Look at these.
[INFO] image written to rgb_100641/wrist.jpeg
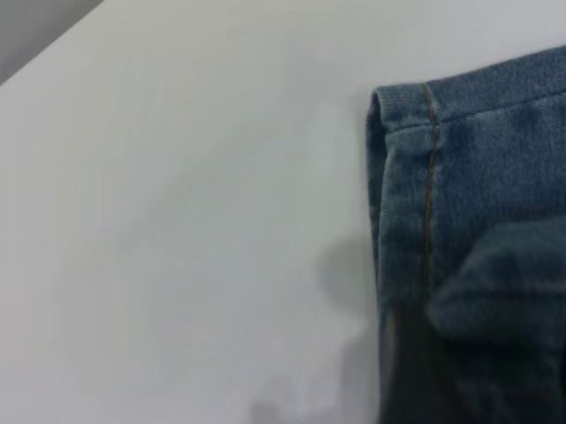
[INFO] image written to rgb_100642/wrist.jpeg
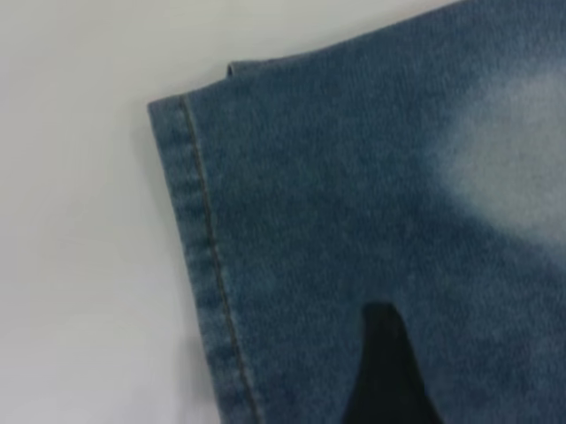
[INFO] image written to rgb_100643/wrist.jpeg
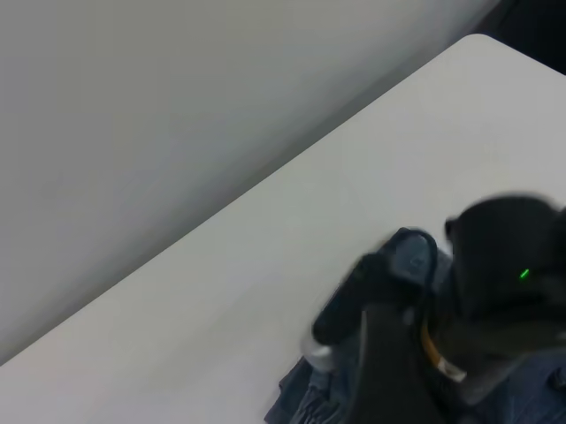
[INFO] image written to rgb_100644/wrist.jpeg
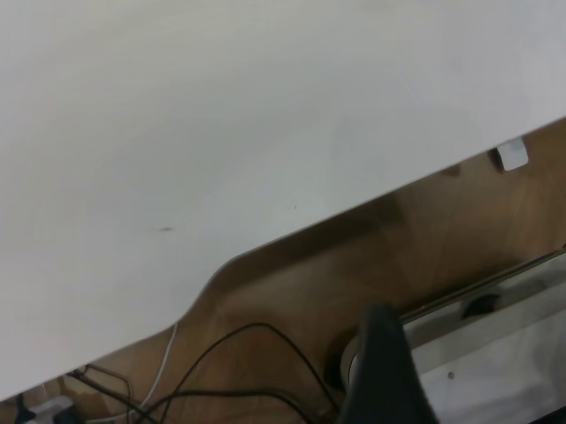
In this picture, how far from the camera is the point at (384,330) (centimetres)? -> 11 cm.
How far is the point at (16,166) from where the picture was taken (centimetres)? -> 32 cm.
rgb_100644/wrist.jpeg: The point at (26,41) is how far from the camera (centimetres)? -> 32 cm.
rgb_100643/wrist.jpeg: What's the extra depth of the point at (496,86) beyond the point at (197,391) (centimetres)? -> 17 cm.
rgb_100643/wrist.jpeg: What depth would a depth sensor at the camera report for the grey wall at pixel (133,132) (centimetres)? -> 46 cm.
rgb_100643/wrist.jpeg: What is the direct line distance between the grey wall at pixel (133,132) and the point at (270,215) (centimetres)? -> 17 cm.
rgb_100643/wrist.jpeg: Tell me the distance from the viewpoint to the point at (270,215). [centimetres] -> 57 cm.
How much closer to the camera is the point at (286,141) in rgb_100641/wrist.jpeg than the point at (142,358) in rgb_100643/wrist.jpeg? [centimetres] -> 20 cm.
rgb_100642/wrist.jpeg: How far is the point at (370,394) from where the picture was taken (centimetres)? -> 9 cm.
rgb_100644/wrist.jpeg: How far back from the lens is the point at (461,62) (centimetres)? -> 36 cm.
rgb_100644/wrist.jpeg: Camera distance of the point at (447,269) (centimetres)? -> 112 cm.
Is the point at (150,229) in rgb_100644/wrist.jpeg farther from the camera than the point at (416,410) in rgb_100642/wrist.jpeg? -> Yes.
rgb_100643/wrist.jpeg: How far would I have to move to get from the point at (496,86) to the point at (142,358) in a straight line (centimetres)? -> 49 cm.
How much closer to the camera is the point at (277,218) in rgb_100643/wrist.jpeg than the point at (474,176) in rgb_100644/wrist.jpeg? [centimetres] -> 57 cm.
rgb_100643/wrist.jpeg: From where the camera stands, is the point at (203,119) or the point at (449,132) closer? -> The point at (203,119).
